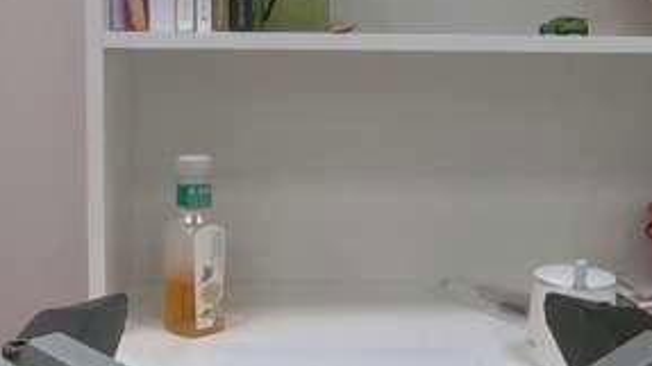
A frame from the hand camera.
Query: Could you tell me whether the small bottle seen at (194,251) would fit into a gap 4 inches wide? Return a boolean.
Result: True
